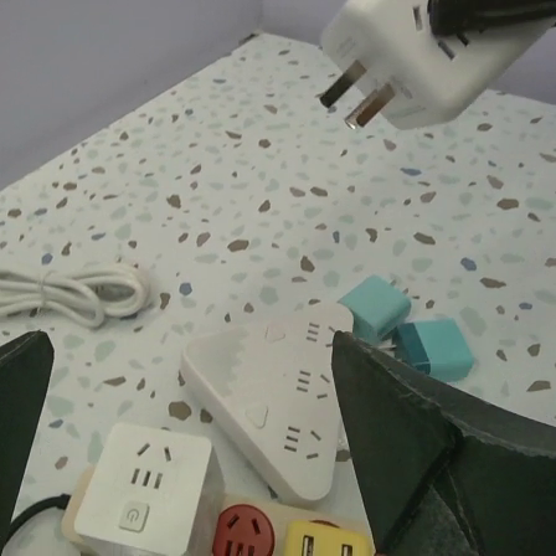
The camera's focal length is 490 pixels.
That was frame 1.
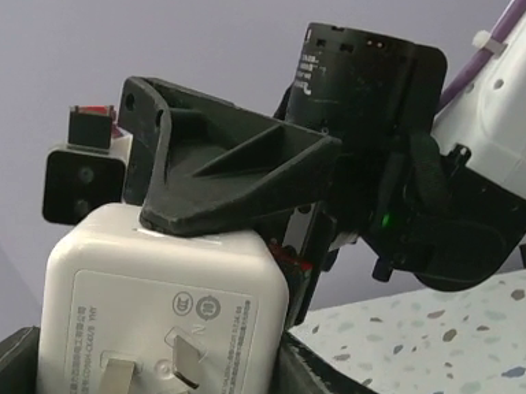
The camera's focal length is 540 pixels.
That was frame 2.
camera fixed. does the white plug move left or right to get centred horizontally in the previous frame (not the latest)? Left
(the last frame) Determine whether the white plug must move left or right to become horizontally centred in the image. Right
